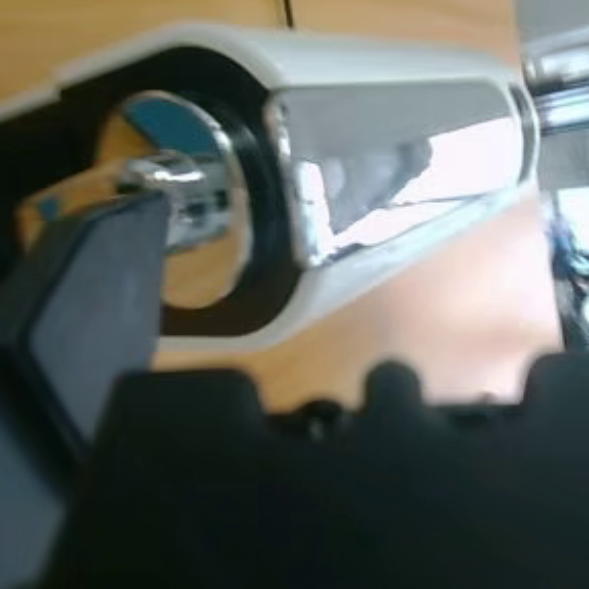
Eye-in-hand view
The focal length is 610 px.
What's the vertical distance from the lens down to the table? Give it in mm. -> It's 316 mm up.
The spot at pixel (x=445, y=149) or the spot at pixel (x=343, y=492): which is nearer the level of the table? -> The spot at pixel (x=445, y=149) is lower.
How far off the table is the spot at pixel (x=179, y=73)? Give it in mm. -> It's 170 mm up.
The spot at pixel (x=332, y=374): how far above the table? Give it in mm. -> It's 0 mm up.
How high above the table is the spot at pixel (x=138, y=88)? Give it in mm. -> It's 152 mm up.
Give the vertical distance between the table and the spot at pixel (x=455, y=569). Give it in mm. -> Its height is 296 mm.
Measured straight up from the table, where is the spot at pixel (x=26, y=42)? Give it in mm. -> Its height is 0 mm.
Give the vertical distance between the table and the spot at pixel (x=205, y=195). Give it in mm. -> It's 187 mm up.
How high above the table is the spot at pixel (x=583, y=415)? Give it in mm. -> It's 302 mm up.
